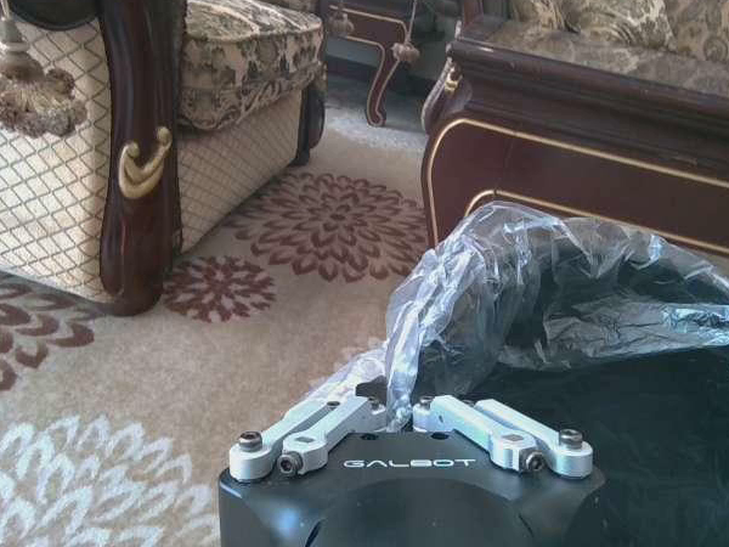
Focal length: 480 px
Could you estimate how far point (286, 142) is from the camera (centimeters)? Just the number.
129.2
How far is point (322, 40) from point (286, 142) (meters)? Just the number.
0.274
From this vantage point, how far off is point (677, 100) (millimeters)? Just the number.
583
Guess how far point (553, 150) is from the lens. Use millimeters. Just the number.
679
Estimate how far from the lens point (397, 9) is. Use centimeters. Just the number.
172.7
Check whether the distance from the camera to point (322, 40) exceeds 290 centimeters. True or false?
false
